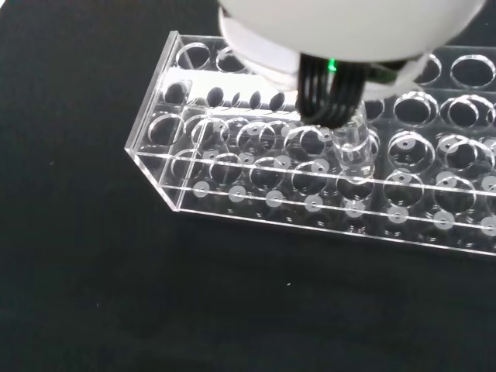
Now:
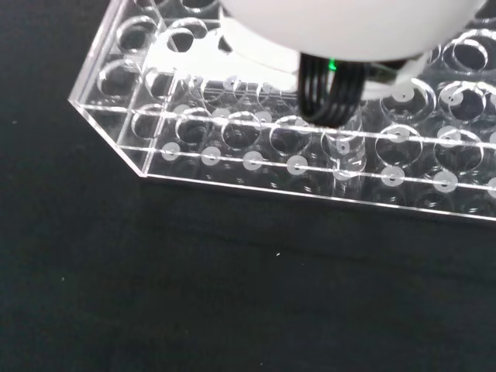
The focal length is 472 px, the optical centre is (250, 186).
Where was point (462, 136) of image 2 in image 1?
[457, 181]
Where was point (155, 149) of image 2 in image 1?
[187, 188]
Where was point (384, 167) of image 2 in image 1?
[390, 206]
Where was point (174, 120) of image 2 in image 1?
[207, 163]
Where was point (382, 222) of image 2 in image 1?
[388, 255]
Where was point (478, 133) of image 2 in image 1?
[471, 181]
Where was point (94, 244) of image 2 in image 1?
[132, 271]
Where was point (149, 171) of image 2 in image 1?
[182, 206]
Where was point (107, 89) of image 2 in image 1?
[154, 138]
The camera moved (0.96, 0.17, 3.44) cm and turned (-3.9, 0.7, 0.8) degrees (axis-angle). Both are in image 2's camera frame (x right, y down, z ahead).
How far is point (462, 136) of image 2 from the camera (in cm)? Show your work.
In image 1: (457, 181)
Lens distortion: small
With the camera's turn undone = (457, 181) rotated by (3.9, -0.7, -0.8) degrees = (451, 146)
Disparity in x = 451 - 462 = -11 px
Pixels from centre = 451 - 250 = 201 px
Depth = (focal length × move right - pixels from centre × move ahead) / disparity = (472 × 0.96 - 201 × 3.44) / (-11) = (453.12 - 691.44) / (-11) = -238.32 / (-11) = 21.7 cm
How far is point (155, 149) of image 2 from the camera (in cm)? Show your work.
In image 1: (187, 188)
Lens distortion: small
With the camera's turn undone = (187, 188) rotated by (3.9, -0.7, -0.8) degrees = (181, 157)
Disparity in x = 181 - 155 = 26 px
Pixels from centre = 181 - 250 = -69 px
Depth = (focal length × move right - pixels from centre × move ahead) / disparity = (472 × 0.96 - (-69) × 3.44) / 26 = (453.12 - (-237.36)) / 26 = 690.48 / 26 = 26.6 cm
